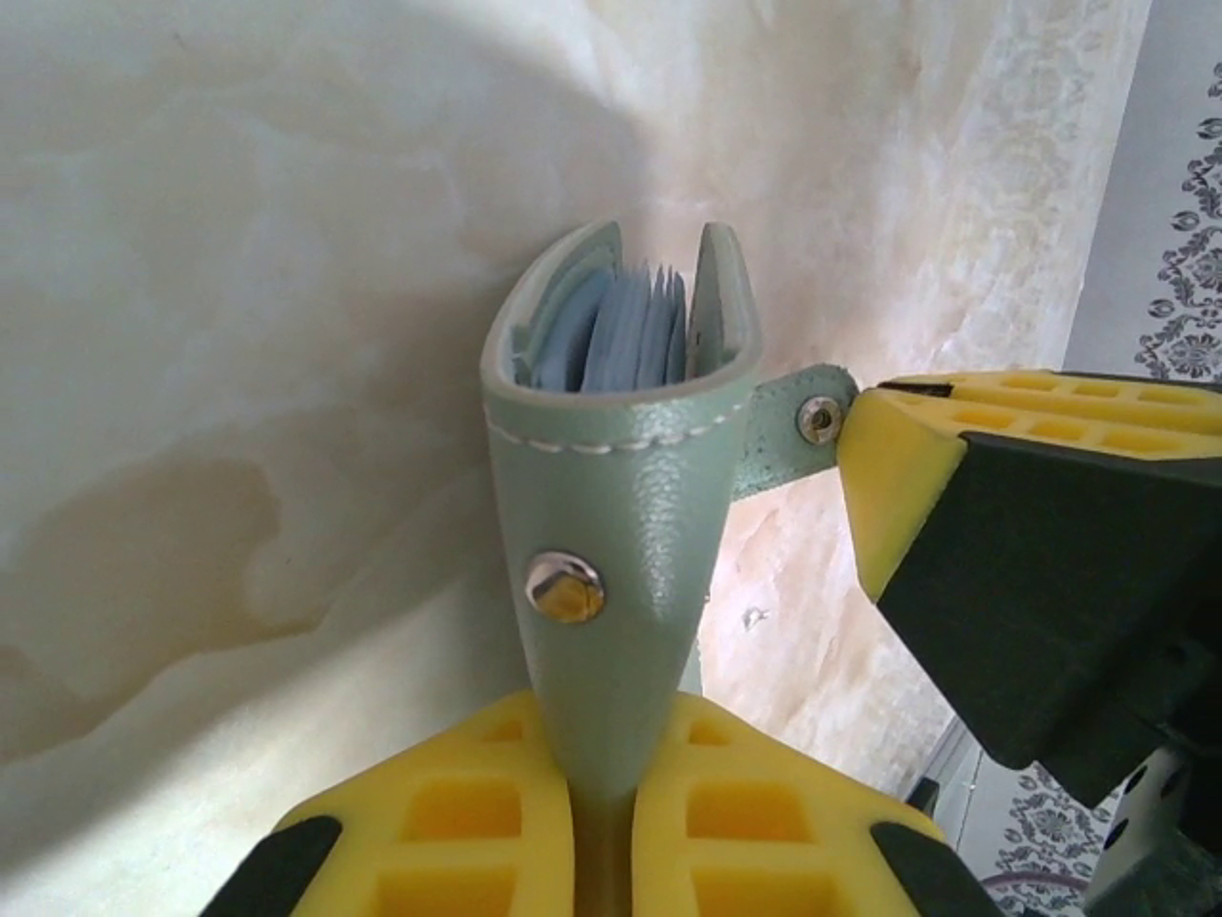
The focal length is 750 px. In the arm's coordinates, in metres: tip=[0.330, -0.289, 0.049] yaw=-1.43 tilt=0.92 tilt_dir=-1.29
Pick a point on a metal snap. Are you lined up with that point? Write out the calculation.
Metal snap: at (568, 587)
Spot straight below the gripper: (428, 644)
Gap right in the picture ≈ -0.020 m (measured in the arm's xy plane; from this camera angle, the point appears right of the landing spot)
Gap up in the picture ≈ 0.034 m
Picture right, in the arm's axes = (cos(yaw), sin(yaw)) = (cos(-1.43), sin(-1.43)) = (0.140, -0.990)
Picture up, in the arm's axes = (-sin(yaw), cos(yaw)) = (0.990, 0.140)
Move = gap right × picture right + gap up × picture up = -0.020 × (0.140, -0.990) + 0.034 × (0.990, 0.140) = (0.031, 0.025) m
Goal = tip + move = (0.330, -0.289) + (0.031, 0.025) = (0.361, -0.264) m
Distance to move = √(0.031² + 0.025²) = 0.040 m
Lined up (within 0.02 m)? 0.040 ≥ 0.02, so no
